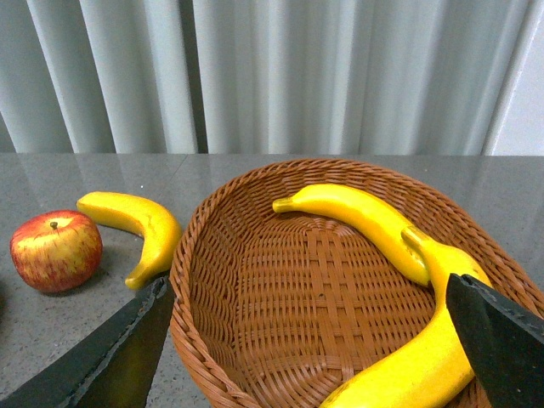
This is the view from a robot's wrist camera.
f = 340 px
Query: For the table apple @ (54, 252) and the spot at pixel (512, 218), whose distance to the camera is larger? Answer in a sentence.
Result: That's the spot at pixel (512, 218).
Query: For the spot at pixel (131, 83) and the spot at pixel (346, 254), whose distance to the camera is larger? Answer in a sentence.
Result: That's the spot at pixel (131, 83).
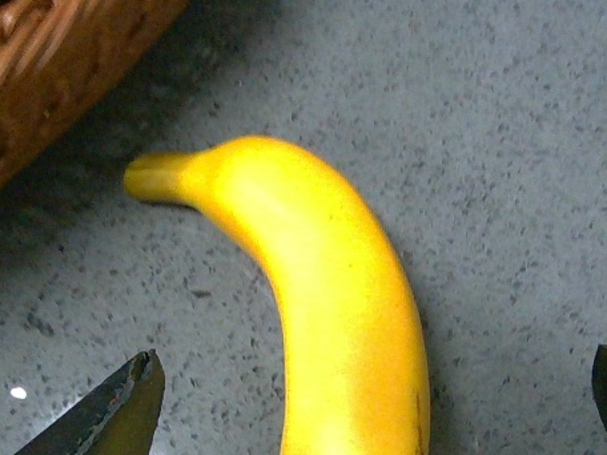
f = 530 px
Query: For the banana @ (337, 358) and the spot at pixel (577, 124), whose distance to the camera is larger? Answer in a sentence.
Result: That's the spot at pixel (577, 124).
Query: For the spot at pixel (17, 27) and the spot at pixel (372, 197), whose distance to the camera is larger? Answer in a sentence.
Result: That's the spot at pixel (372, 197).
